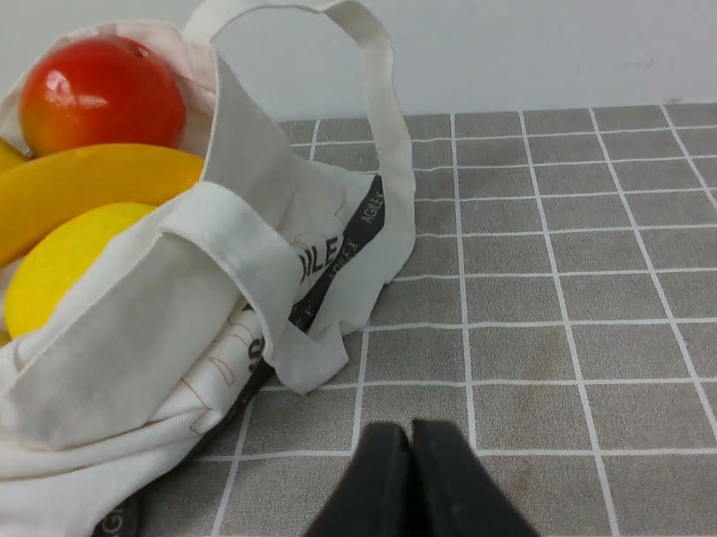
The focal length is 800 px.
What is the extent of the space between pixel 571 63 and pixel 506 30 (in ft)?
0.15

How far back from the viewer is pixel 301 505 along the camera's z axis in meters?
0.09

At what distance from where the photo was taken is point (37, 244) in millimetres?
262

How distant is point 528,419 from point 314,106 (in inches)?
11.66

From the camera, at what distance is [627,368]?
321 millimetres

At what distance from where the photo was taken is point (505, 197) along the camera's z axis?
42.5 centimetres

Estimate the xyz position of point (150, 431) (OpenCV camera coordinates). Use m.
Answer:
(-0.063, 0.049, 0.243)

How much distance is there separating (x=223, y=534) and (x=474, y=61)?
13.14 inches

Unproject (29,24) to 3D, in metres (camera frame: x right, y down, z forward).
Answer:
(-0.200, -0.149, 0.493)

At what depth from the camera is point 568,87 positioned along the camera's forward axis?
50.1 centimetres

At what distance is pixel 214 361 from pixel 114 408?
3.5 cm

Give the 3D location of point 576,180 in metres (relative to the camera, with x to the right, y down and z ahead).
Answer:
(0.119, -0.048, 0.436)

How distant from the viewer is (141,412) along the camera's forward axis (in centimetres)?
24.2

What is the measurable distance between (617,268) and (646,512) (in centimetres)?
13.6

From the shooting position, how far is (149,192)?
10.90 inches

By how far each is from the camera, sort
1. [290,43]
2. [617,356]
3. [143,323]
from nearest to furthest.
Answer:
[143,323] → [617,356] → [290,43]

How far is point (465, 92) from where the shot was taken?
50.5cm

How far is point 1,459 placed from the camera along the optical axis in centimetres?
23.3

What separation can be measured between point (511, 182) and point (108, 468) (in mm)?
274

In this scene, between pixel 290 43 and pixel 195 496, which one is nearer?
pixel 195 496

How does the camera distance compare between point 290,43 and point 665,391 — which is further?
point 290,43

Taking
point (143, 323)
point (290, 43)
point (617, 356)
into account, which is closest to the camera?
point (143, 323)

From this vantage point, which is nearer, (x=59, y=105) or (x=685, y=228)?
(x=59, y=105)
